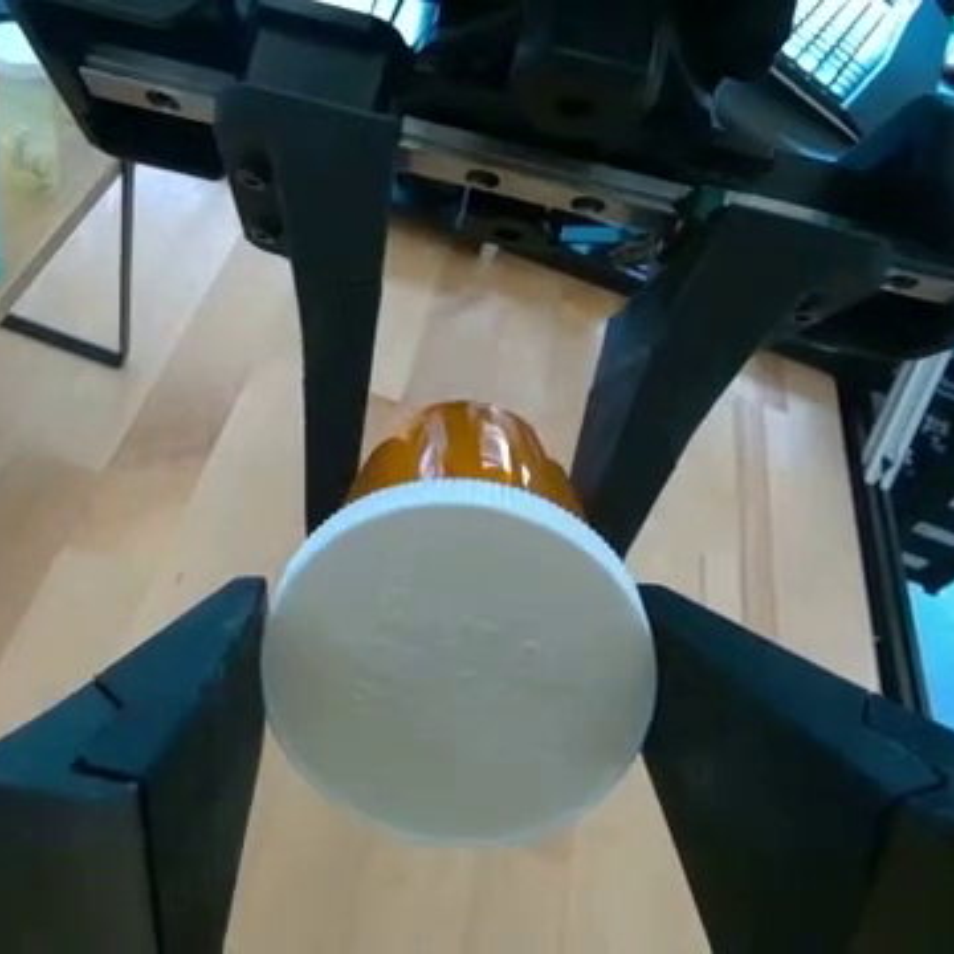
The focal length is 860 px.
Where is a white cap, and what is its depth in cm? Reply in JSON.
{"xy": [462, 679], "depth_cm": 9.7}
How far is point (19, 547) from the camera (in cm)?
42.5
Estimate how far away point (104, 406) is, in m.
0.49
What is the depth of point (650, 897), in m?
0.41
